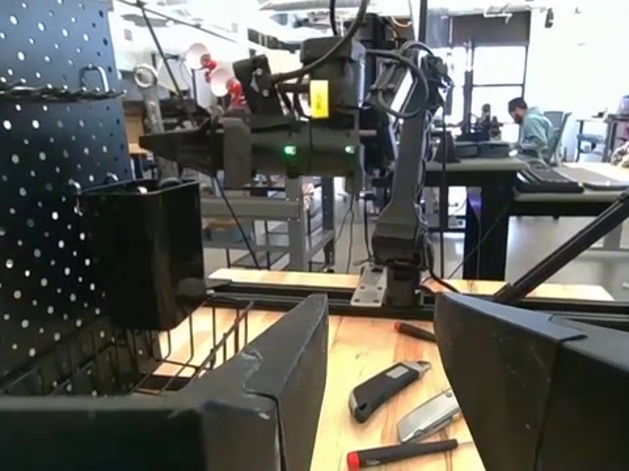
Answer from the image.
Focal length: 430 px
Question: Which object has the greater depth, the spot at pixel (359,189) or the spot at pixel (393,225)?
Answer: The spot at pixel (393,225).

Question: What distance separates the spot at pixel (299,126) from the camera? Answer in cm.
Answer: 41.2cm.

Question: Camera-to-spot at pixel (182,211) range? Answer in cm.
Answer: 41.5cm.

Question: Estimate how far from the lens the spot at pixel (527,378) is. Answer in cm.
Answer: 6.5cm.

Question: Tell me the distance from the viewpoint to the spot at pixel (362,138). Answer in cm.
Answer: 44.5cm.

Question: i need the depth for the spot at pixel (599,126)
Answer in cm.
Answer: 416.8cm.

